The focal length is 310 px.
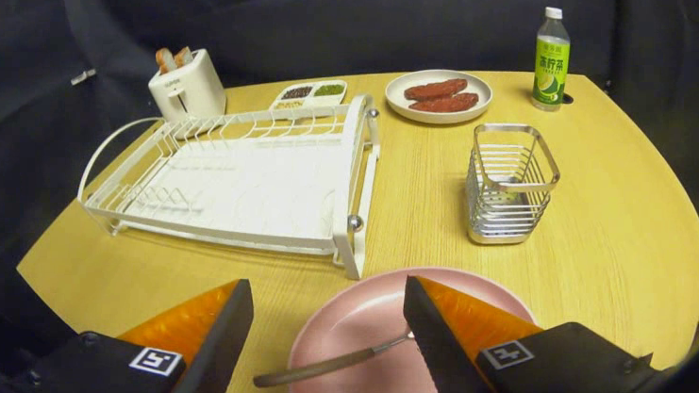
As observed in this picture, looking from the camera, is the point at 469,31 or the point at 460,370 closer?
the point at 460,370

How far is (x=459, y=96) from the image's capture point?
507mm

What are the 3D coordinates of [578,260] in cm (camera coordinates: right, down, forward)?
(24.2, 8.6, 25.3)

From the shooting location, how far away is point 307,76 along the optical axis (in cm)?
72.8

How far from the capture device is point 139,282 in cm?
31.2

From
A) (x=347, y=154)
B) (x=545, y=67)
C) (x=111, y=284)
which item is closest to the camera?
(x=347, y=154)

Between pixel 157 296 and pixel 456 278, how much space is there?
32.3 centimetres

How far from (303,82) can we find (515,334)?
728 mm

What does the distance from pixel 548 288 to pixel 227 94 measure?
31.01 inches

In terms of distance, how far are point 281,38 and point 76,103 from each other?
2.369 feet

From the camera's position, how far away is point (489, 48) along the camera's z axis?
631 millimetres

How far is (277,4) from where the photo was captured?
57.7cm

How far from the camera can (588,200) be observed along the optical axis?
1.006ft

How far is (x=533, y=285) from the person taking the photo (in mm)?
251

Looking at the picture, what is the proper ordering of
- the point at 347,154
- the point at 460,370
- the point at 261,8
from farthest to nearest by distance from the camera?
the point at 261,8
the point at 347,154
the point at 460,370

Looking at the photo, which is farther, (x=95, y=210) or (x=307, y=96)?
(x=307, y=96)

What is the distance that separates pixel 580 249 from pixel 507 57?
2.052 ft

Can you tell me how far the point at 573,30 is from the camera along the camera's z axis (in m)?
0.555

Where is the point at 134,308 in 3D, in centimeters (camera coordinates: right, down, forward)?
(-25.1, 16.5, 28.1)

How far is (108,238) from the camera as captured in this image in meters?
0.383

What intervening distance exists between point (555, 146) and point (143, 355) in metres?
0.517

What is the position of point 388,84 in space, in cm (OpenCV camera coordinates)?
(8.5, -27.0, 61.1)
